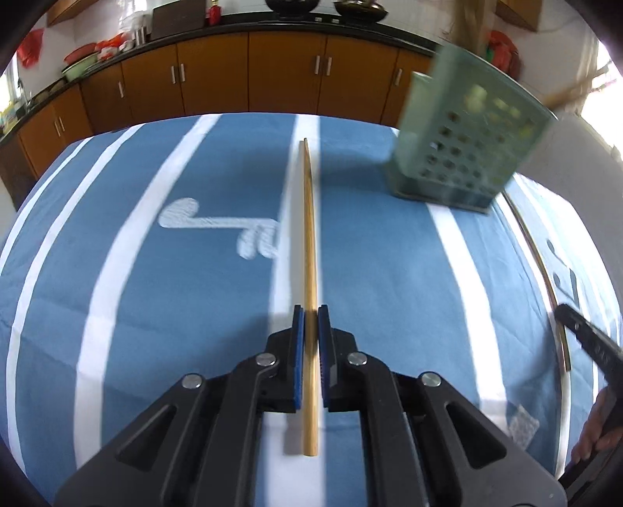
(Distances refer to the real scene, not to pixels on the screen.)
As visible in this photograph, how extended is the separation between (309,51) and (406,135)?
44.24 inches

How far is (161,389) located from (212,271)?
3.15 inches

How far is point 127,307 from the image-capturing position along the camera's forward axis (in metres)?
0.118

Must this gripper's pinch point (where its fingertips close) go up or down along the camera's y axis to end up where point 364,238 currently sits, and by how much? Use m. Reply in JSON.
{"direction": "up", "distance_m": 0.047}

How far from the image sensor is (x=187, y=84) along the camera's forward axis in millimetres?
906

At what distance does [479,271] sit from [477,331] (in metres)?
0.056

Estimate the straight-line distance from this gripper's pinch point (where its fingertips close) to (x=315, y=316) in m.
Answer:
0.007

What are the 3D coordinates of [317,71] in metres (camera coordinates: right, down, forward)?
(0.033, -0.929, 0.954)

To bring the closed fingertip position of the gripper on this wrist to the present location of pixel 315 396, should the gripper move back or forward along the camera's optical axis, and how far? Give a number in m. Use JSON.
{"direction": "back", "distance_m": 0.029}

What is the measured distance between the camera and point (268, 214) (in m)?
0.173

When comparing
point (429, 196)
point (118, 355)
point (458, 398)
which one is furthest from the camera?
point (429, 196)

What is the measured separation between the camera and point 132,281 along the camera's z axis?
5.07 inches

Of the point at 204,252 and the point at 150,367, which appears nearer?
the point at 150,367

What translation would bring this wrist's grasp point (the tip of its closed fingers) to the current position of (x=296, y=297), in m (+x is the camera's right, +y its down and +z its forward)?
(-0.008, -0.010, 0.008)

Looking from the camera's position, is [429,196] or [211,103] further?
[211,103]

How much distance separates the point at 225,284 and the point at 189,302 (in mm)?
25

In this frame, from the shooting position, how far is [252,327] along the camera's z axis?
4.92 inches

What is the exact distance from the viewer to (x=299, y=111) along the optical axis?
3.785 ft

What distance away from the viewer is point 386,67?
92.4 centimetres

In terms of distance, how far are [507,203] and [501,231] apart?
82 mm

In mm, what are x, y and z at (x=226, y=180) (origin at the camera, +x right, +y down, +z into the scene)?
(-73, -64, 192)

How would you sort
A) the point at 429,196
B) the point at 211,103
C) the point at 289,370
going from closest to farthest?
the point at 289,370 < the point at 429,196 < the point at 211,103

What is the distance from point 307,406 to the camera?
9.8 centimetres

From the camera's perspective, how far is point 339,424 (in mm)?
99

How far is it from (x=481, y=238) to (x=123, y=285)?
302 millimetres

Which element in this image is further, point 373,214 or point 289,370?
point 373,214

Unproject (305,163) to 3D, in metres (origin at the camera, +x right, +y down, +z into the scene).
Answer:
(-0.005, -0.083, 0.208)
